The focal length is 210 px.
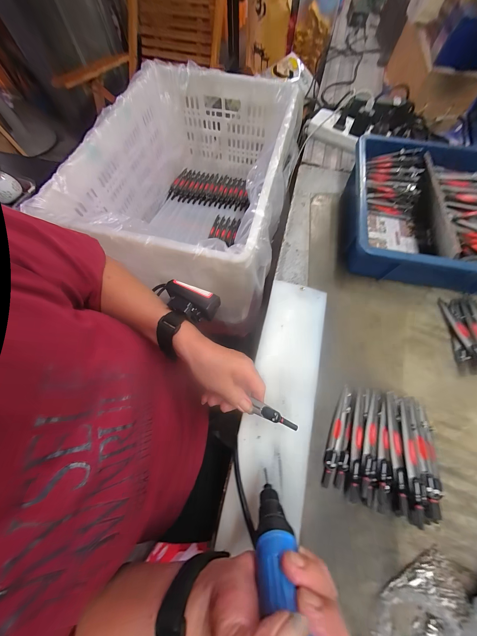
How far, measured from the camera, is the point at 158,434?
25.5 cm

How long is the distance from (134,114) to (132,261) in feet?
1.246

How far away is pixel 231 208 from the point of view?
0.611 meters

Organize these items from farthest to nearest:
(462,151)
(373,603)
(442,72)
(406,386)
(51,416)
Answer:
(442,72) > (462,151) > (406,386) > (373,603) > (51,416)

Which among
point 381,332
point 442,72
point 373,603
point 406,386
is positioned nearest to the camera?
point 373,603

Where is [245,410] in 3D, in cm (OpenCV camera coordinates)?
(0.9, 11.1, 25.5)

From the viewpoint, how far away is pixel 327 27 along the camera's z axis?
2.215 feet

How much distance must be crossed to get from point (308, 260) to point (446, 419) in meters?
0.316

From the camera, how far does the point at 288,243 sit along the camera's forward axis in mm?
407

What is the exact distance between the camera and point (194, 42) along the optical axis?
3.290ft

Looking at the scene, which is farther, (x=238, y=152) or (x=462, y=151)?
(x=238, y=152)

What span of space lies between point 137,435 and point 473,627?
1.234 feet

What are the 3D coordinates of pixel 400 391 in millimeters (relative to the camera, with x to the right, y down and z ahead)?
(238, 109, 310)

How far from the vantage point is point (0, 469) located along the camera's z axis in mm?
127

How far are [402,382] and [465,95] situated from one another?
678mm

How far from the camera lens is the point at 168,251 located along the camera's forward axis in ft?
0.984

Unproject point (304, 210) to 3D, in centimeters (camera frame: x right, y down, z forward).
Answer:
(13.9, -22.6, 44.2)

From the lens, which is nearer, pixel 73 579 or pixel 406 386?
pixel 73 579

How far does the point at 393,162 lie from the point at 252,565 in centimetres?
62.5

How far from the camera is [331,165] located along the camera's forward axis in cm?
48.5

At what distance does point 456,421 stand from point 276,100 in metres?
0.683

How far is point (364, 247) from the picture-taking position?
1.031 feet

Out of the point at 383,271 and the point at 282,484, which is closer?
the point at 282,484
